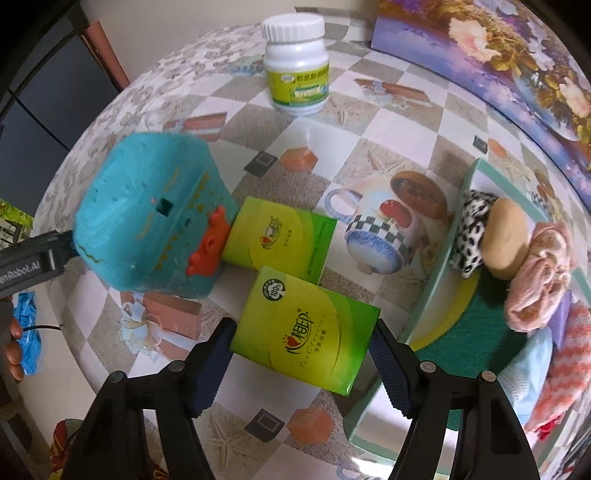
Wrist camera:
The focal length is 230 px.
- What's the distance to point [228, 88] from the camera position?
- 21.8 centimetres.
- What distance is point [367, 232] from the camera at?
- 15.4 centimetres.
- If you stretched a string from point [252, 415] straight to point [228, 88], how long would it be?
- 34.4 centimetres.
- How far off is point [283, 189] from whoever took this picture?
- 16.8 centimetres.
